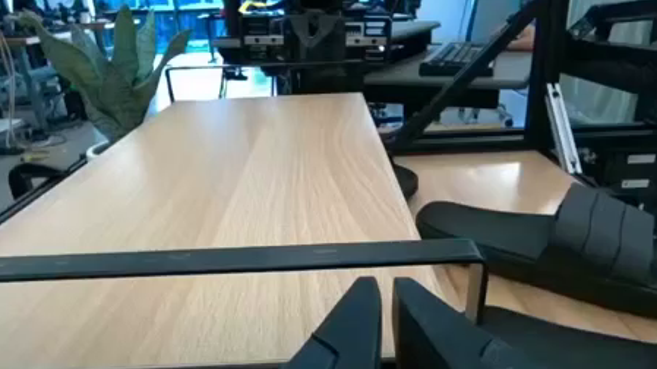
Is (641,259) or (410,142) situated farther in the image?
(410,142)

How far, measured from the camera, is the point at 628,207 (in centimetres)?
42.2

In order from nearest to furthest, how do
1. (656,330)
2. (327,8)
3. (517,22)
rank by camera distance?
1. (656,330)
2. (327,8)
3. (517,22)

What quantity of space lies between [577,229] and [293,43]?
1.202 feet

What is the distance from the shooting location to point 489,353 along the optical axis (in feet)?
0.22

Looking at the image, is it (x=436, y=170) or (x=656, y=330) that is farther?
(x=436, y=170)

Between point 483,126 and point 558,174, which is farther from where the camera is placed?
point 483,126

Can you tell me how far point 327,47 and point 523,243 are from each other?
1.042ft

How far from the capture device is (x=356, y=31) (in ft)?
1.93

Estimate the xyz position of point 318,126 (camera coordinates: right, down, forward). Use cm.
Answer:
(-0.8, -4.5, 37.4)

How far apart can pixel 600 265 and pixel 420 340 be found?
0.36 m

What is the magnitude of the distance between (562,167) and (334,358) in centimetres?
74.8

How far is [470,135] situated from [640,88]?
12.45 inches

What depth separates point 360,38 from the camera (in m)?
0.59

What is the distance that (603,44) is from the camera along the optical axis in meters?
0.84

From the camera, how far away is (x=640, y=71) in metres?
0.83

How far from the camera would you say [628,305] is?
37.1 cm

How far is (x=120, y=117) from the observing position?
0.62 m

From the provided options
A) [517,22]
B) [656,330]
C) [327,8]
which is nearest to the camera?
[656,330]

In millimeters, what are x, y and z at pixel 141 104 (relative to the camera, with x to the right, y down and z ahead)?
(-244, -104, 629)

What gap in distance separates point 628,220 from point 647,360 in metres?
0.14

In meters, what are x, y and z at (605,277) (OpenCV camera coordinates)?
(0.225, 0.076, 0.374)

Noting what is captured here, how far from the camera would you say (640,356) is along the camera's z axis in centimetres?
30.7
